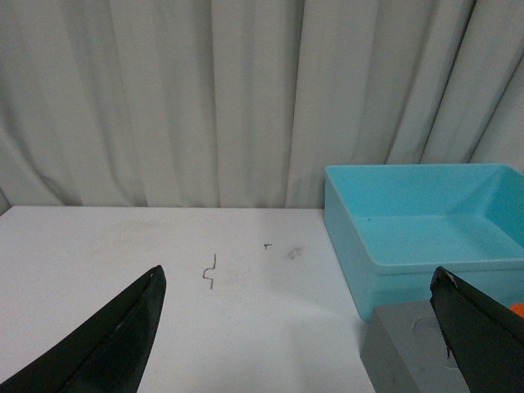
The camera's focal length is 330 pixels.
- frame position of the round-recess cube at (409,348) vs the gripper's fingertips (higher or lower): lower
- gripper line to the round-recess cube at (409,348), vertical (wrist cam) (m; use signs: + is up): -0.176
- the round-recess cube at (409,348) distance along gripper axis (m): 0.098
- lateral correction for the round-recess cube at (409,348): right
